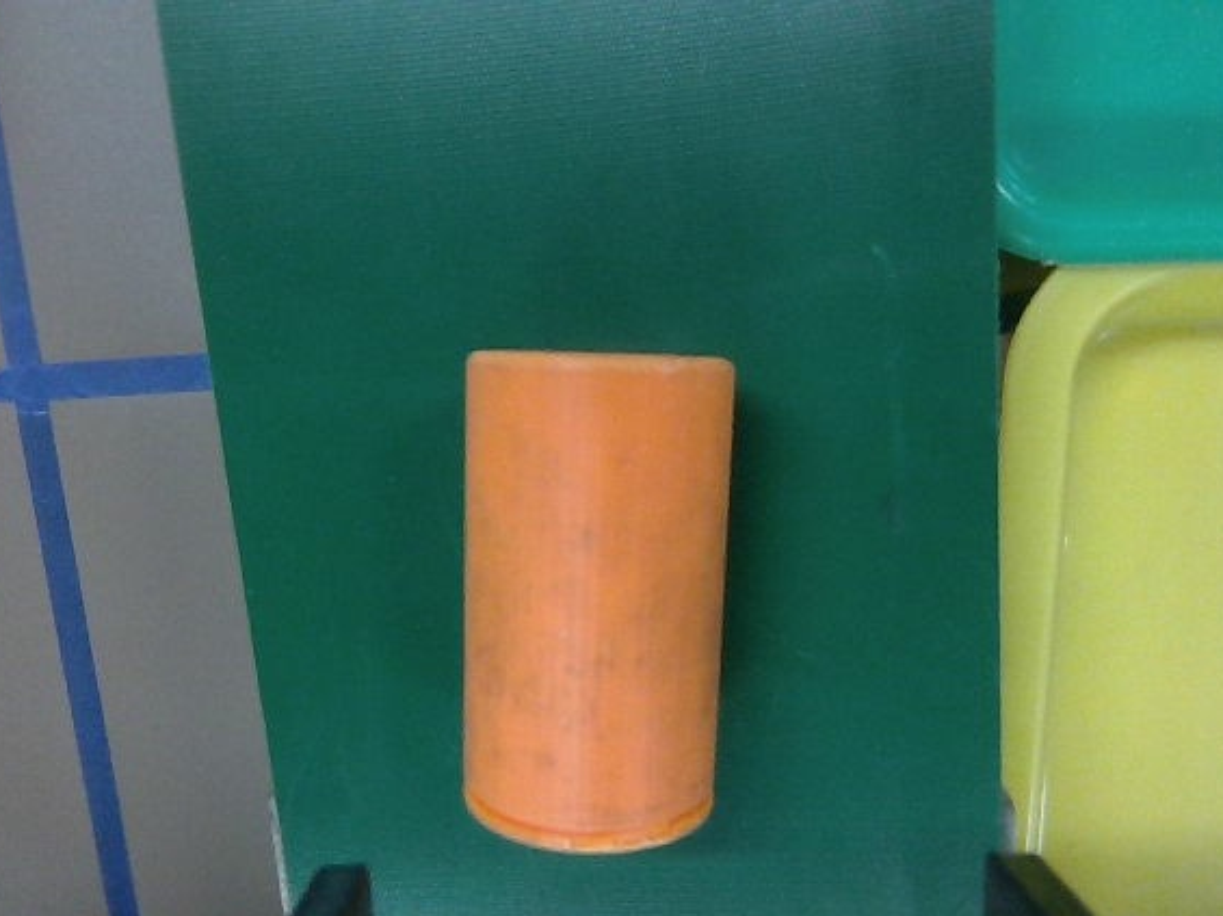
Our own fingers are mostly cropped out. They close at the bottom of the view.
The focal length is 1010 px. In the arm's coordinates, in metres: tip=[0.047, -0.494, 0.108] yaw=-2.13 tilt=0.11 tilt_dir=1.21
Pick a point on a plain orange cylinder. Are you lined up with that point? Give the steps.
Plain orange cylinder: at (596, 509)
Spot straight below the gripper: (673, 855)
Gap right in the image ≈ -0.011 m
Gap up in the image ≈ 0.059 m
Image right, in the arm's axes = (cos(yaw), sin(yaw)) = (cos(-2.13), sin(-2.13)) = (-0.531, -0.848)
Image up, in the arm's axes = (-sin(yaw), cos(yaw)) = (0.848, -0.531)
Move = gap right × image right + gap up × image up = -0.011 × (-0.531, -0.848) + 0.059 × (0.848, -0.531) = (0.056, -0.022) m
Target = tip + move = (0.047, -0.494) + (0.056, -0.022) = (0.103, -0.516) m
Distance to move = √(0.056² + (-0.022)²) = 0.060 m
Lined up (within 0.02 m)? 0.060 ≥ 0.02, so no
